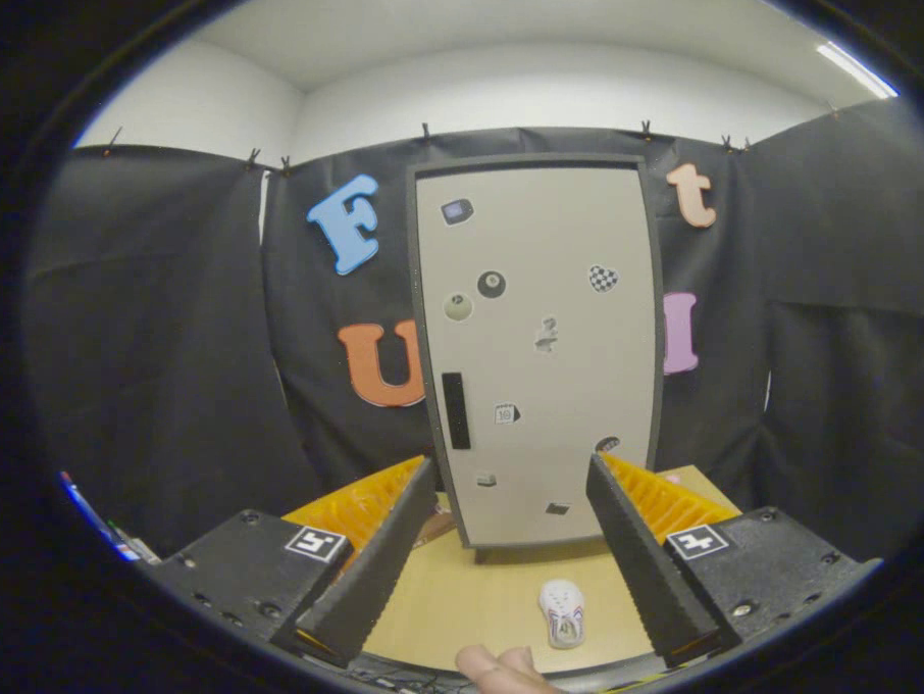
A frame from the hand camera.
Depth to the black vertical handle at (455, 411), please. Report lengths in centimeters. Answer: 53.7cm.
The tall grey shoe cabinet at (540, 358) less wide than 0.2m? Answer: No.
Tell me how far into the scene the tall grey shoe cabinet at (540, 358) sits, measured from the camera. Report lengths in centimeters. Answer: 51.9cm.
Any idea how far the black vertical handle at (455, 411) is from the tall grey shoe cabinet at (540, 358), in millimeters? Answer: 171mm.
